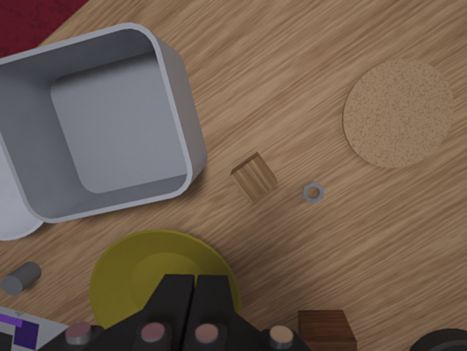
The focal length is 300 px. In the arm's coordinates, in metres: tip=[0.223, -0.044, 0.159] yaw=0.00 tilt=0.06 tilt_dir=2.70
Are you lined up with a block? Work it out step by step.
Block: pixel (253, 178)
Spot straight below the gripper: (235, 165)
Error right in the image ≈ 0.017 m
Error up in the image ≈ -0.005 m
Image right, in the arm's axes = (cos(yaw), sin(yaw)) = (cos(0.00), sin(0.00)) = (1.000, 0.000)
Image up, in the arm's axes = (-sin(yaw), cos(yaw)) = (0.000, 1.000)
Move = error right * image right + error up * image up = 0.017 * (1.000, 0.000) + (-0.005) * (0.000, 1.000) = (0.017, -0.005) m
New position = tip + move = (0.223, -0.044) + (0.017, -0.005) = (0.240, -0.049) m
Distance to move = sqrt(0.017^2 + (-0.005)^2) = 0.018 m
Lined up (within 0.02 m)? 0.018 < 0.02, so yes
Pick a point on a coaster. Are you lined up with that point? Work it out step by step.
Coaster: pixel (398, 112)
Spot straight below the gripper: (235, 165)
Error right in the image ≈ 0.147 m
Error up in the image ≈ 0.055 m
Image right, in the arm's axes = (cos(yaw), sin(yaw)) = (cos(0.00), sin(0.00)) = (1.000, 0.000)
Image up, in the arm's axes = (-sin(yaw), cos(yaw)) = (0.000, 1.000)
Move = error right * image right + error up * image up = 0.147 * (1.000, 0.000) + 0.055 * (0.000, 1.000) = (0.147, 0.055) m
New position = tip + move = (0.223, -0.044) + (0.147, 0.055) = (0.370, 0.011) m
Distance to move = sqrt(0.147^2 + 0.055^2) = 0.157 m
Lined up (within 0.02 m)? 0.157 >= 0.02, so no
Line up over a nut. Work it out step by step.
Nut: pixel (317, 196)
Spot straight below the gripper: (235, 165)
Error right in the image ≈ 0.080 m
Error up in the image ≈ -0.027 m
Image right, in the arm's axes = (cos(yaw), sin(yaw)) = (cos(0.00), sin(0.00)) = (1.000, 0.000)
Image up, in the arm's axes = (-sin(yaw), cos(yaw)) = (0.000, 1.000)
Move = error right * image right + error up * image up = 0.080 * (1.000, 0.000) + (-0.027) * (0.000, 1.000) = (0.080, -0.027) m
New position = tip + move = (0.223, -0.044) + (0.080, -0.027) = (0.303, -0.071) m
Distance to move = sqrt(0.080^2 + (-0.027)^2) = 0.084 m
Lined up to begin with (within 0.02 m)? 0.084 >= 0.02, so no
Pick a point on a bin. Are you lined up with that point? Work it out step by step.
Bin: pixel (99, 123)
Spot straight below the gripper: (235, 165)
Error right in the image ≈ -0.136 m
Error up in the image ≈ 0.037 m
Image right, in the arm's axes = (cos(yaw), sin(yaw)) = (cos(0.00), sin(0.00)) = (1.000, 0.000)
Image up, in the arm's axes = (-sin(yaw), cos(yaw)) = (0.000, 1.000)
Move = error right * image right + error up * image up = -0.136 * (1.000, 0.000) + 0.037 * (0.000, 1.000) = (-0.136, 0.037) m
New position = tip + move = (0.223, -0.044) + (-0.136, 0.037) = (0.087, -0.007) m
Distance to move = sqrt((-0.136)^2 + 0.037^2) = 0.141 m
Lined up (within 0.02 m)? 0.141 >= 0.02, so no
